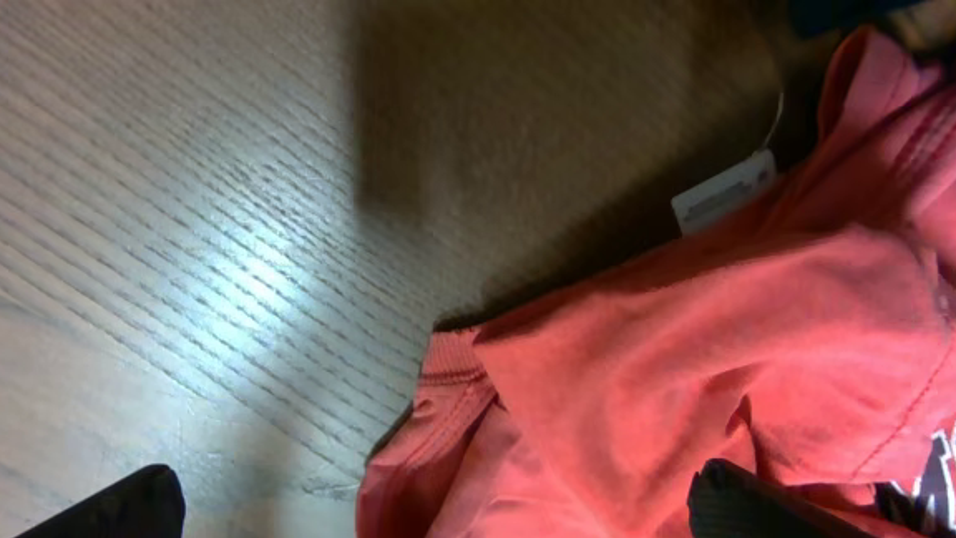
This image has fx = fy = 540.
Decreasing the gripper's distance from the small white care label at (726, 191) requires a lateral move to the right.
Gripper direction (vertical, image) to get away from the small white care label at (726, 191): down.
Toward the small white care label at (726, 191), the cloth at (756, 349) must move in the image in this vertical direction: up.
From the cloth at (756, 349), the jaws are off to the left as seen in the photo.
